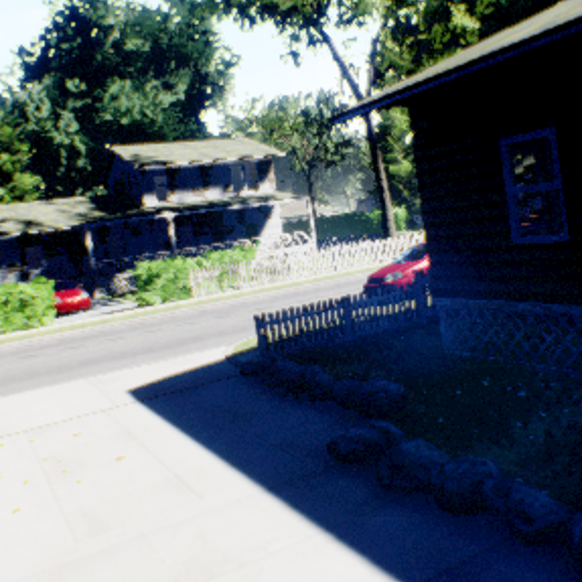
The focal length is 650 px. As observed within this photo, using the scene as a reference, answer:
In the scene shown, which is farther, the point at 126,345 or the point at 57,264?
the point at 57,264

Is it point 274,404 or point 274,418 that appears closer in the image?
point 274,418

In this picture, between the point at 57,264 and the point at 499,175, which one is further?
the point at 57,264

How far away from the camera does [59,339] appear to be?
22.2 metres

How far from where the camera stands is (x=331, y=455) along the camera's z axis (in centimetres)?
744

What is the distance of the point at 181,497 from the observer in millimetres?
7224

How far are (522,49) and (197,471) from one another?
6.28 m

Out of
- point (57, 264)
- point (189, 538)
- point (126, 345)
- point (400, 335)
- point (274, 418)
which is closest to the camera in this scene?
point (189, 538)

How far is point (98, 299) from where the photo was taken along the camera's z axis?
37.5 meters

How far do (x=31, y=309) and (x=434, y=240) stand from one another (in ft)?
63.6

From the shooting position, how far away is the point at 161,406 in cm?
1123

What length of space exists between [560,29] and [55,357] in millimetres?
15469

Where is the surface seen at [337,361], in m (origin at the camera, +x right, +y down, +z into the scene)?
(0.93, 1.31, 12.53)

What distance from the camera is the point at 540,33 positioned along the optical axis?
22.7 ft

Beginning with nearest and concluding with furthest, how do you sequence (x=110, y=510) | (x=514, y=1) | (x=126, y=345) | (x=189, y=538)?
1. (x=189, y=538)
2. (x=110, y=510)
3. (x=126, y=345)
4. (x=514, y=1)

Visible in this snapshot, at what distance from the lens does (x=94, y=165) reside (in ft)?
209

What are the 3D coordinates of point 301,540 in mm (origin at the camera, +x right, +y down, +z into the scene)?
(110, 2148, 5846)

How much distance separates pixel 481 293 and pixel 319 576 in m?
6.36

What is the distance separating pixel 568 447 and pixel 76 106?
6235 cm

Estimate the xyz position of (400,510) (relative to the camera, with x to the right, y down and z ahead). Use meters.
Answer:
(1.03, 1.99, 6.09)

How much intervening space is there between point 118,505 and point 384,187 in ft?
96.6

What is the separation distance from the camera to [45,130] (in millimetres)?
60826

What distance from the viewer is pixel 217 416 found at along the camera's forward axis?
33.1 feet
